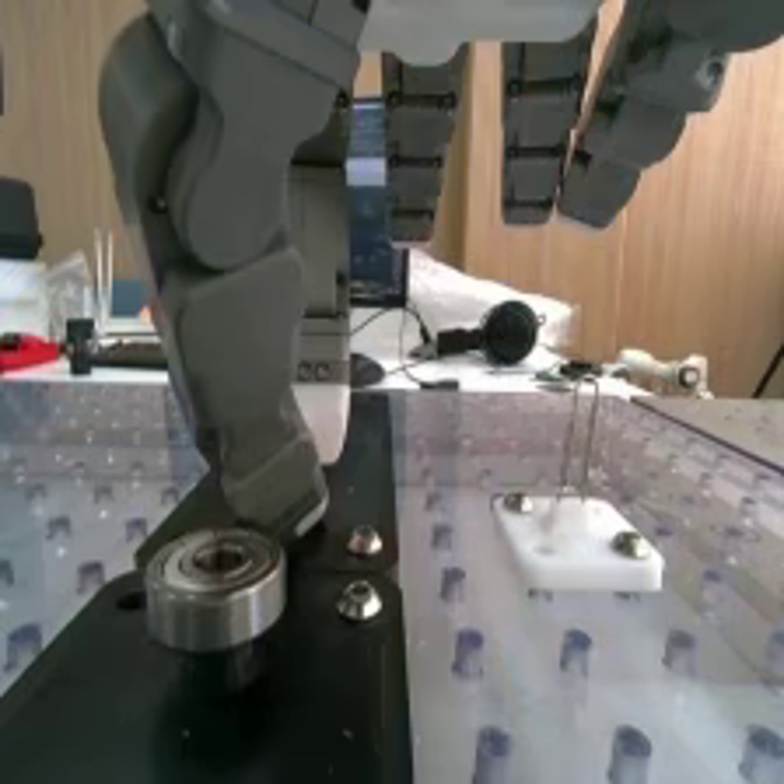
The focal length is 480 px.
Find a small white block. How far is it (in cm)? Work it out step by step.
Pixel: (575, 547)
Endpoints: (505, 542), (649, 542)
Span in the image = 649 - 505 = 144 px
True span: about 3.9 cm
Depth = focal length * true span / span in the image = 480 * 3.9 / 144 = 13.0 cm
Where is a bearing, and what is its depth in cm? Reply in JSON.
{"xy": [215, 593], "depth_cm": 7.8}
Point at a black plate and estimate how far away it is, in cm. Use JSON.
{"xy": [351, 701], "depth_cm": 8.2}
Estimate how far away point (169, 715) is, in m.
0.078
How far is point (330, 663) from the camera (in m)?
0.091
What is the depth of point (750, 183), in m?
2.588
